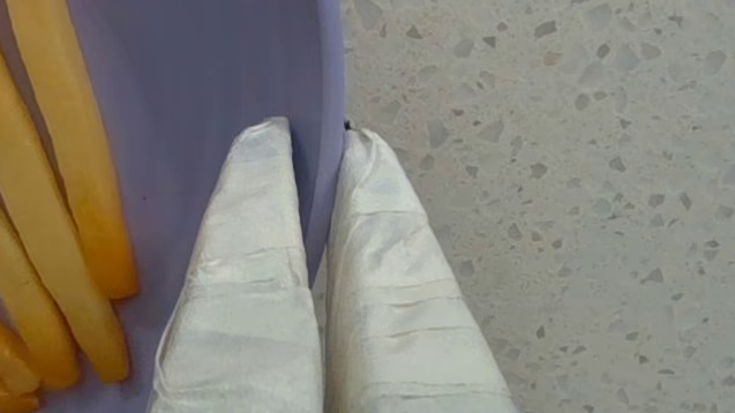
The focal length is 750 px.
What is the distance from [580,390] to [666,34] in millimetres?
74

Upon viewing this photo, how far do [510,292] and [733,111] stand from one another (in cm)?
5.2

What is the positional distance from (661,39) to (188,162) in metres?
0.09

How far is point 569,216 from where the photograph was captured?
6.00 inches

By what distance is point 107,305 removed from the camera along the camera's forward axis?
5.84 inches

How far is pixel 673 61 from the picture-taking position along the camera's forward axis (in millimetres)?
144

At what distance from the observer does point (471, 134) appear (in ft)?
0.47

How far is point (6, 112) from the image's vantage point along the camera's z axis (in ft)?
0.42

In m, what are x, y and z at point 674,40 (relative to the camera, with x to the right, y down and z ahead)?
(0.053, -0.030, 0.143)

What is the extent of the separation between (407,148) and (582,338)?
56mm

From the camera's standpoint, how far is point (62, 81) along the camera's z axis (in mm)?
131

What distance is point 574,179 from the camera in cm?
15.0

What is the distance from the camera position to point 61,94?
5.16 inches

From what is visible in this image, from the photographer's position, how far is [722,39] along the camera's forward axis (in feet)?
0.47

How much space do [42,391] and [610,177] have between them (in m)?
0.13

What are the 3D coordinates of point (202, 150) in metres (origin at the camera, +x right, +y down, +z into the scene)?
(-0.033, -0.011, 0.142)

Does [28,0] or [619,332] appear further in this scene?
[619,332]

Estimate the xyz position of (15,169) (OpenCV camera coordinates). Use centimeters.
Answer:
(-6.7, -0.7, 13.3)

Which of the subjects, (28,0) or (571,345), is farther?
(571,345)
